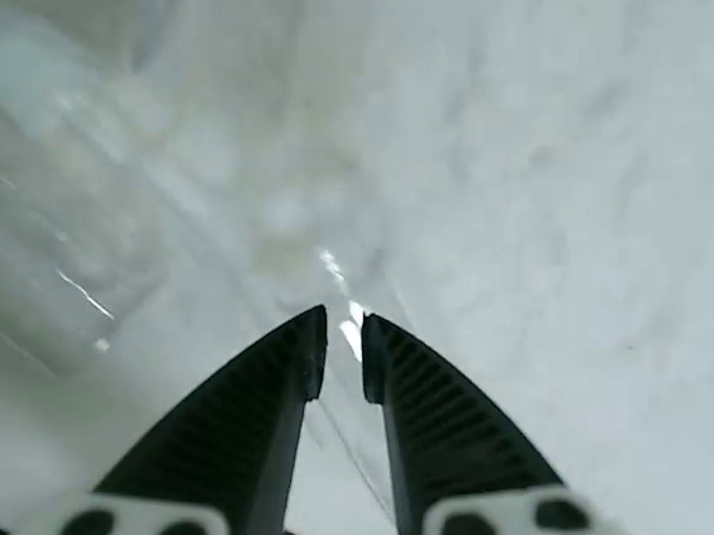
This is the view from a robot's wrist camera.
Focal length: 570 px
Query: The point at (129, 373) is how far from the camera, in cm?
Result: 20cm
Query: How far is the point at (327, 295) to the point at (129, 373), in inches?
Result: 3in
